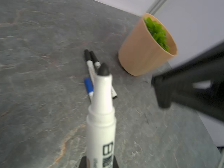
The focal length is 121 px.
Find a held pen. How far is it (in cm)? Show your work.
Pixel: (101, 119)
Edges: (87, 133), (115, 134)
Apparent span = sqrt((115 - 87)^2 + (134 - 133)^2) = 28 px
Real span: about 1.3 cm
Distance from the camera = focal length * real span / apparent span = 121 * 1.3 / 28 = 5.6 cm
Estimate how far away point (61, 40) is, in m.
0.306
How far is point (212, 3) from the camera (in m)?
0.508
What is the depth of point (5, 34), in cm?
24.0
